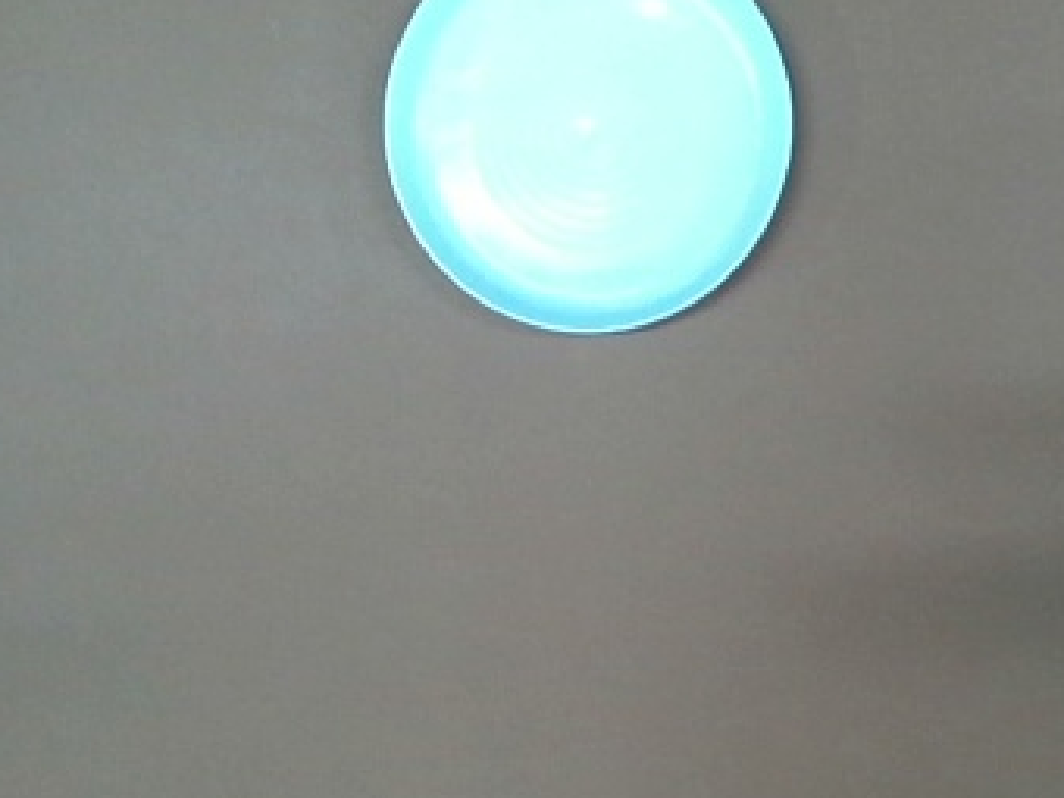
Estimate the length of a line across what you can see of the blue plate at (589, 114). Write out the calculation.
Actual size: about 18.6 cm
Opposite edges: (386, 125), (790, 125)
Apparent size = 790 - 386 = 404 px
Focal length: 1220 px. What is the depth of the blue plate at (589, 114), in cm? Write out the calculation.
Distance from the camera = focal length * actual size / apparent size = 1220 * 18.6 / 404 = 56.2 cm
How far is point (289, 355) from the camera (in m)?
0.583
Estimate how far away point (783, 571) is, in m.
0.587
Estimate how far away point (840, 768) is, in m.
0.597
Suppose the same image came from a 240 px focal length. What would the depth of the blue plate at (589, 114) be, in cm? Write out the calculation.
Distance from the camera = focal length * actual size / apparent size = 240 * 18.6 / 404 = 11.0 cm
